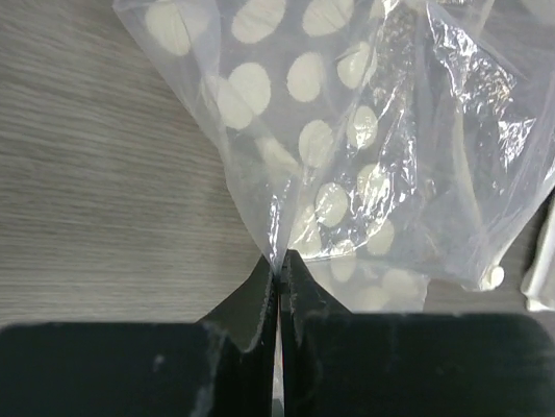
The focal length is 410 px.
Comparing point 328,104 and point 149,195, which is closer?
point 149,195

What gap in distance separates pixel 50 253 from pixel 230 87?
120 millimetres

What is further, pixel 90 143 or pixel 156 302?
pixel 156 302

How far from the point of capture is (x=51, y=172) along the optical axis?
0.185 m

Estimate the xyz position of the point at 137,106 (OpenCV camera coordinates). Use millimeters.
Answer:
(-67, -49, 199)

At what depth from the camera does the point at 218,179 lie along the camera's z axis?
22.7cm

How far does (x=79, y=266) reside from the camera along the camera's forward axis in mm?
197

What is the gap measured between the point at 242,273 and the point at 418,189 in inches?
4.97

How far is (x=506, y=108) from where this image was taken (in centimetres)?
26.4

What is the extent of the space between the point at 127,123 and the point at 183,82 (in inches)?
1.38

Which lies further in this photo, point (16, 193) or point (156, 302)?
point (156, 302)

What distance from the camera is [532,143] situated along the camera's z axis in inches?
10.23

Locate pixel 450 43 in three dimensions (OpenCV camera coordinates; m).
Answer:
(0.110, -0.105, 0.256)

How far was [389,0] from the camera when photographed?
0.248m

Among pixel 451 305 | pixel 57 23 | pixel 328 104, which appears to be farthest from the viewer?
pixel 451 305

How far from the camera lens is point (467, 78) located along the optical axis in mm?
262

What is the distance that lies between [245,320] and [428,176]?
0.708 feet

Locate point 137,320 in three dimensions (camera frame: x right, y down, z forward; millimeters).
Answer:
(-73, 59, 216)

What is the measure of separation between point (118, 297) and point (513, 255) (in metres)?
0.383

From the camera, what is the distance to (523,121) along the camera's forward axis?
262mm

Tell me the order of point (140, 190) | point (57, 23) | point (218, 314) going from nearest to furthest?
point (218, 314) → point (57, 23) → point (140, 190)

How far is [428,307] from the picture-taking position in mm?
346

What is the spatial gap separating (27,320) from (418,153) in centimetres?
23.5
